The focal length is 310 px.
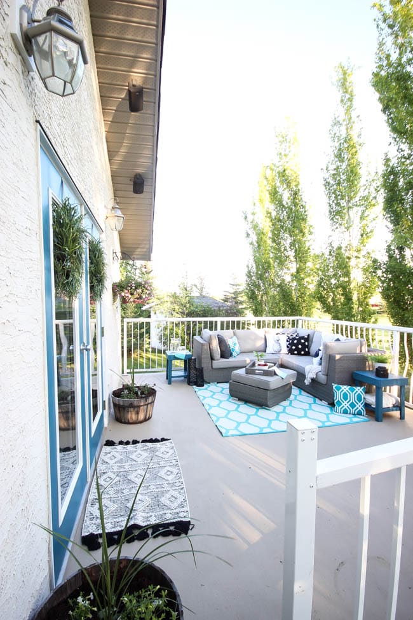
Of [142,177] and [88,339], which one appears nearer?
[88,339]

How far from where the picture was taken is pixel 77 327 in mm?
2037

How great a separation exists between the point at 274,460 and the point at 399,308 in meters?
4.52

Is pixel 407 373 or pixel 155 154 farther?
pixel 407 373

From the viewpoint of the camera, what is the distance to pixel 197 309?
9891 mm

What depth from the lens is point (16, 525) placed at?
955 mm

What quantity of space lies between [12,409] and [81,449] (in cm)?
130

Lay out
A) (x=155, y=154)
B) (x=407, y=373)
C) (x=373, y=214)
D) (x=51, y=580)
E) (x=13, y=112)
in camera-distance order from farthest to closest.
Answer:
(x=373, y=214)
(x=407, y=373)
(x=155, y=154)
(x=51, y=580)
(x=13, y=112)

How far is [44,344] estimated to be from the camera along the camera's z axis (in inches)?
50.6

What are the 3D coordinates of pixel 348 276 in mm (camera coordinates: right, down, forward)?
(3281, -763, 7117)

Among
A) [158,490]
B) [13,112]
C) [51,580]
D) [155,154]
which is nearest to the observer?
[13,112]

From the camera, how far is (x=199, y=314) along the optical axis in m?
10.0

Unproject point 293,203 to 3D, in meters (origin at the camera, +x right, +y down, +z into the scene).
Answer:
(2.33, -2.87, 8.27)

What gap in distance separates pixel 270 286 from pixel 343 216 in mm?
2808

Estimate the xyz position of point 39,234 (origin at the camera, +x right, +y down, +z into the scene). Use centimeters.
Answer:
(-67, -31, 125)

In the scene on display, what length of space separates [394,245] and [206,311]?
5.94m

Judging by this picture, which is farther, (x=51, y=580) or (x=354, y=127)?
(x=354, y=127)

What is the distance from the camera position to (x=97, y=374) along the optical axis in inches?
116

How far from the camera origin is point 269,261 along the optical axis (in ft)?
30.0

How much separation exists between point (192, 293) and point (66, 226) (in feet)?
31.1

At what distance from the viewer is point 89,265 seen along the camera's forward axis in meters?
2.50

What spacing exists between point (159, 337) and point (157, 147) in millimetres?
5795

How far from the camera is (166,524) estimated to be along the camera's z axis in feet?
6.31
